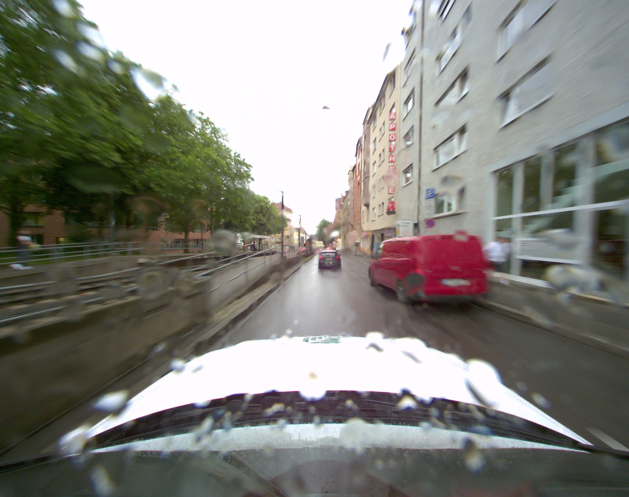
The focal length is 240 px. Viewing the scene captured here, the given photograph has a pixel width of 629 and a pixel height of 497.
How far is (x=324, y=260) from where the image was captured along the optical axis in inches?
659

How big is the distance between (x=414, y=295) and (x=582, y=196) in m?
5.20

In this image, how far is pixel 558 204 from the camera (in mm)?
6829

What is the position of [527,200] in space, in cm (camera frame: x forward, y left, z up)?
(925, -818, 180)

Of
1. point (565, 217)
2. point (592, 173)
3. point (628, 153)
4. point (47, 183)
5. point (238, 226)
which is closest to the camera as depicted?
point (628, 153)

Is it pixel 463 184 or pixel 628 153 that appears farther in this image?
pixel 463 184

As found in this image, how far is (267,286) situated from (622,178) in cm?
1032

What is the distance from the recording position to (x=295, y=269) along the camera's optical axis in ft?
49.8

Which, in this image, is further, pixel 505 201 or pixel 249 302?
pixel 505 201

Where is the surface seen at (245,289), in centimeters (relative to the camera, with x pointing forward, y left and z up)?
(693, 217, -124)

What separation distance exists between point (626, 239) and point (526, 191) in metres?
4.87

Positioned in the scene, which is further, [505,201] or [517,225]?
[505,201]

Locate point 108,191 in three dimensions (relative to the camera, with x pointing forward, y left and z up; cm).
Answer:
(1725, 1541, 402)

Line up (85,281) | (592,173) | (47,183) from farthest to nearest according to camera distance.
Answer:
1. (47,183)
2. (85,281)
3. (592,173)

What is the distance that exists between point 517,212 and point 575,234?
204 centimetres

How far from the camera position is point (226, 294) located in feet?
20.8

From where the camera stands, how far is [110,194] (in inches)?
658

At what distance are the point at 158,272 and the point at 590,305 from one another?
65.0 ft

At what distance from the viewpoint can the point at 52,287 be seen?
886 centimetres

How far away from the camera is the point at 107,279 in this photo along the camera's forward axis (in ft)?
36.6

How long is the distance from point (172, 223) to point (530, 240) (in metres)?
39.0

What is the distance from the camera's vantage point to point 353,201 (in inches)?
1953

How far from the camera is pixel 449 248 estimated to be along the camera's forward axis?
5443mm
